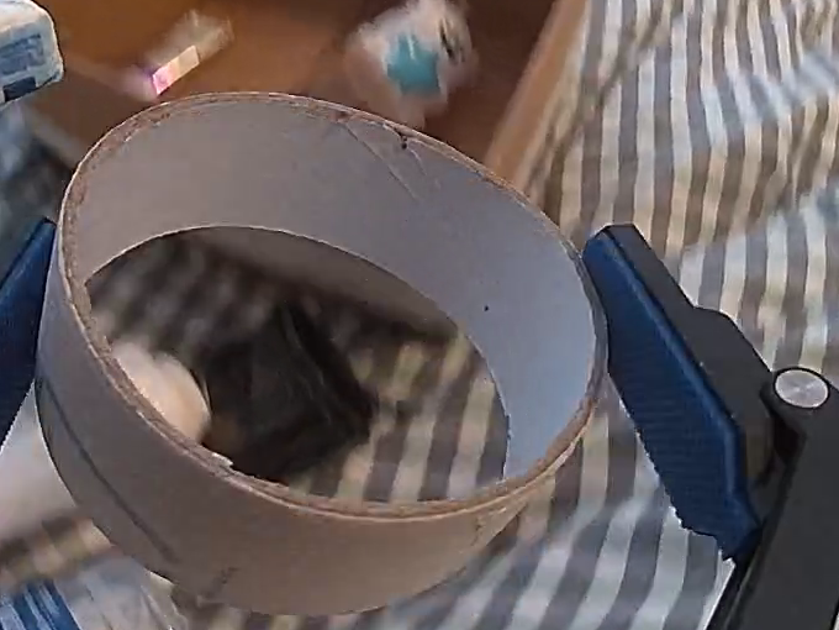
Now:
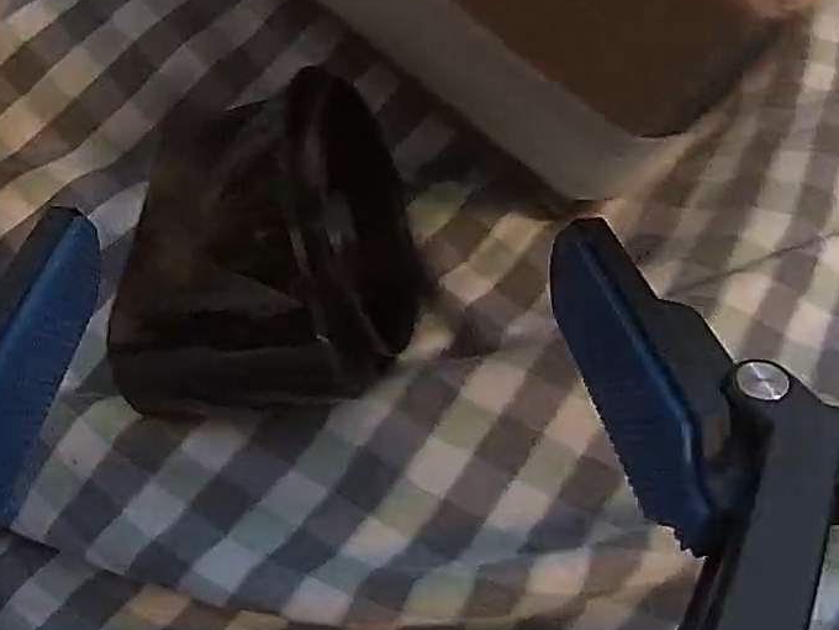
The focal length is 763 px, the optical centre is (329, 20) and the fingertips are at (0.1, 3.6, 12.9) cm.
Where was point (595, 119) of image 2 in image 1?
[416, 287]
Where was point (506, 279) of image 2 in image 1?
[415, 381]
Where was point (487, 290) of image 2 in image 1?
[407, 390]
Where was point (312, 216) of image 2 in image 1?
[307, 371]
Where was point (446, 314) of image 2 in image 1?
[388, 409]
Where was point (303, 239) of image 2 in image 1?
[307, 381]
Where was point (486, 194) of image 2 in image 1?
[386, 343]
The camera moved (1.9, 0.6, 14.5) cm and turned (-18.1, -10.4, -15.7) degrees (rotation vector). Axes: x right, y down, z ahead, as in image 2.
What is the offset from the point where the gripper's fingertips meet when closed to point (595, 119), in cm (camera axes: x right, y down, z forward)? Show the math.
Match in image 1: (416, 287)
Lens distortion: too large to triangulate
Depth by eye ≈ 11.7 cm
Right of the camera ≈ 4.3 cm
Down from the camera ≈ 1.6 cm
From the fingertips = (right, down, depth) - fingertips = (4.3, 1.6, 11.7) - (0.1, 3.6, 12.9) = (4.2, -2.0, -1.2) cm
Between the fingers? no
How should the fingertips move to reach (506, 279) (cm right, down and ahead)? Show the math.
Match in image 1: (415, 381)
Lens distortion: too large to triangulate
Depth by eye ≈ 16.1 cm
Right of the camera ≈ 4.0 cm
Down from the camera ≈ 5.8 cm
From the fingertips = (right, down, depth) - fingertips = (4.0, 5.8, 16.1) - (0.1, 3.6, 12.9) = (3.9, 2.2, 3.2) cm
Between the fingers? no
